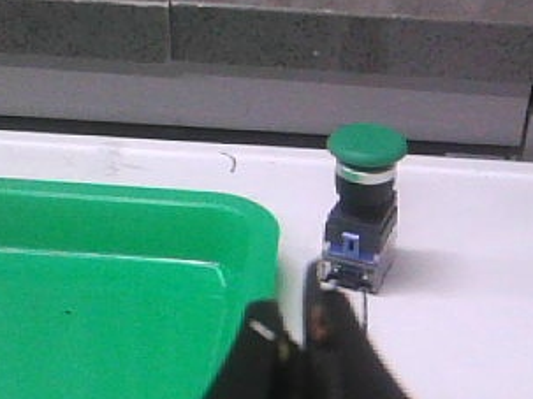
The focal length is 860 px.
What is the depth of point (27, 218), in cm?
44.0
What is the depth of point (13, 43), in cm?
54.5
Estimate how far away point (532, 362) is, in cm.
38.1
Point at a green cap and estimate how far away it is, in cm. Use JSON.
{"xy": [361, 146], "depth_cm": 40.4}
